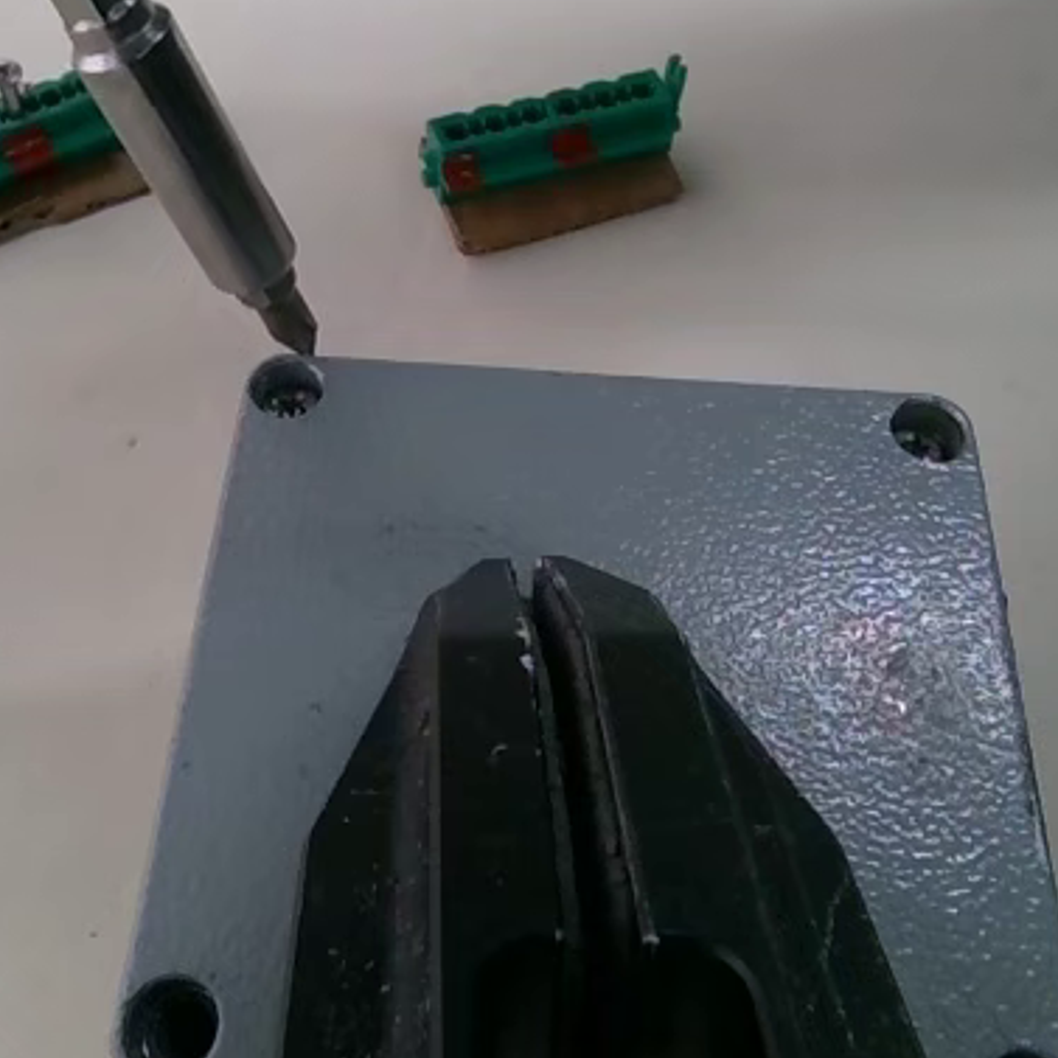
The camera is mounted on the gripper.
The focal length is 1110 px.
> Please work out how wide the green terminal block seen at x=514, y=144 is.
1.2 centimeters
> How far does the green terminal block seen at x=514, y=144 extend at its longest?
4.4 centimeters
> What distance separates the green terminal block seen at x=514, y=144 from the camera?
18.4 centimeters
